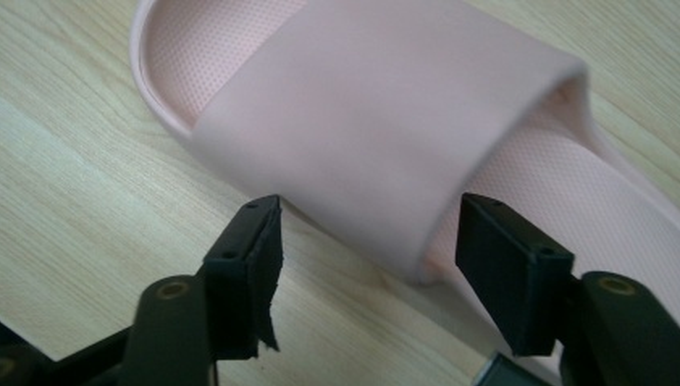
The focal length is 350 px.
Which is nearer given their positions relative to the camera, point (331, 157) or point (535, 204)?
point (331, 157)

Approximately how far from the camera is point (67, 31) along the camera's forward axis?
0.16 metres

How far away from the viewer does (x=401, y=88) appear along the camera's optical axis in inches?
5.26

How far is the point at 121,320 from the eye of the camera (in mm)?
159

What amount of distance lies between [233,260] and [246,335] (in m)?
0.02

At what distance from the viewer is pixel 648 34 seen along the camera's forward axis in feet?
0.53

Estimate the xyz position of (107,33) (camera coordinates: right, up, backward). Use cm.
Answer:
(-10.6, 7.3, -15.8)

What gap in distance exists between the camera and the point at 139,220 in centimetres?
15.9

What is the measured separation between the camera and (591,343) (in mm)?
60

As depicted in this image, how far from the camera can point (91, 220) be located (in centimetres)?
15.8

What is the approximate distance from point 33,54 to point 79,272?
0.10 m

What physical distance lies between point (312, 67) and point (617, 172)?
0.15 m

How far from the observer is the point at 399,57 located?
0.14 m

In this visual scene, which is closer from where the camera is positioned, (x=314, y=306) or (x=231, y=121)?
(x=231, y=121)

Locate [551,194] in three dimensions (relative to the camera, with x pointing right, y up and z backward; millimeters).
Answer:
(98, -1, -161)

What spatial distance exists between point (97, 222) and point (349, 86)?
129 mm

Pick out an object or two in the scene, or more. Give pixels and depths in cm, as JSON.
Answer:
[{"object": "pink slipper", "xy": [386, 121], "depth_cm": 13.2}]

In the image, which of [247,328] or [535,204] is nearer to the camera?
[247,328]
